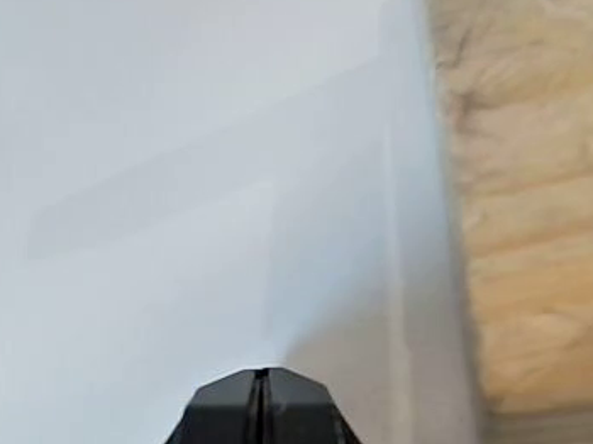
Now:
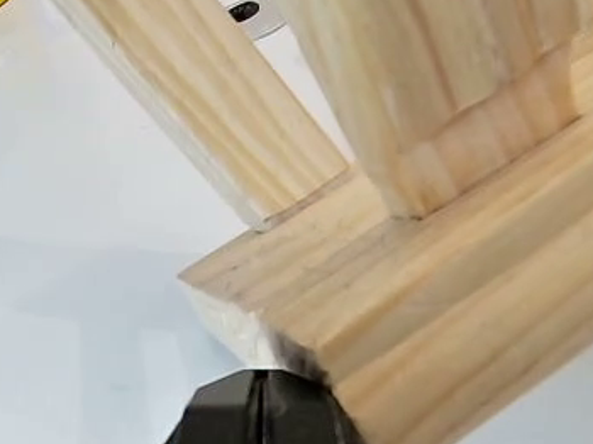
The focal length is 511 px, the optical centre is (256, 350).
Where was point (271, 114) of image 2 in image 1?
out of view
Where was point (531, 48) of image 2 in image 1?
out of view
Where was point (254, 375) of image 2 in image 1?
on the gripper
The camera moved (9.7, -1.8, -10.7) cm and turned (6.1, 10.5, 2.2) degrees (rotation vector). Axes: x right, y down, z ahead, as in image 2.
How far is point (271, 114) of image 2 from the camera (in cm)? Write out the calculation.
In image 1: out of view, so can't triangulate
Depth ≈ 15.2 cm
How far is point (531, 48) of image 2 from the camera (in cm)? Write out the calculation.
In image 1: out of view, so can't triangulate
Depth ≈ 9.2 cm
